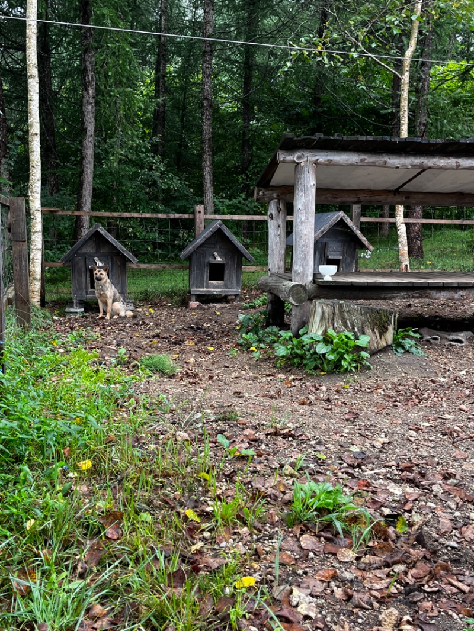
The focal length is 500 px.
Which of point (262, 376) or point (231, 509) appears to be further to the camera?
point (262, 376)

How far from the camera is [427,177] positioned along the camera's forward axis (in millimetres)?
7348

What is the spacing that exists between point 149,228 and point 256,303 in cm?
536

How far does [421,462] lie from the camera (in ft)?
10.9

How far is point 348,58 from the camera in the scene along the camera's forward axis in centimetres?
1212

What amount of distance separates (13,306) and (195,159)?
570 inches

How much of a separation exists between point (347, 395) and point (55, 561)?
3107 mm

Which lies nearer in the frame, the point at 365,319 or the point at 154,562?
the point at 154,562

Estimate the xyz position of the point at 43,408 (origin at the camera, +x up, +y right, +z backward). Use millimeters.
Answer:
(-635, -1317, -3375)

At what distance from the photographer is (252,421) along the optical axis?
12.7 feet

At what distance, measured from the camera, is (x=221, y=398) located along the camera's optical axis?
4406 mm

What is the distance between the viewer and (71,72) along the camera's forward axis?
1544 cm

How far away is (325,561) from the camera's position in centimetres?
236

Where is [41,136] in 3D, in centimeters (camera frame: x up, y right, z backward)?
(570, -621, -1577)

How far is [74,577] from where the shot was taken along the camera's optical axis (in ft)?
6.99

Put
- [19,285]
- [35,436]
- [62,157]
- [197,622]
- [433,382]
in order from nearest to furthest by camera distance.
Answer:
1. [197,622]
2. [35,436]
3. [433,382]
4. [19,285]
5. [62,157]

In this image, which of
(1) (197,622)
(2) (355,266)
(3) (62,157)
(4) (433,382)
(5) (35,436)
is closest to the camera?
(1) (197,622)

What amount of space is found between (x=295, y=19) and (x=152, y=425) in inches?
556

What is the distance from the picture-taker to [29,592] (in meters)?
2.04

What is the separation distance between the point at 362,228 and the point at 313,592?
1651 cm

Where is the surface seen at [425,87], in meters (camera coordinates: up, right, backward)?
(5.77, 4.76, -12.52)

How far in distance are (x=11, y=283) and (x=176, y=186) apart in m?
8.79

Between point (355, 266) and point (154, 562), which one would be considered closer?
point (154, 562)
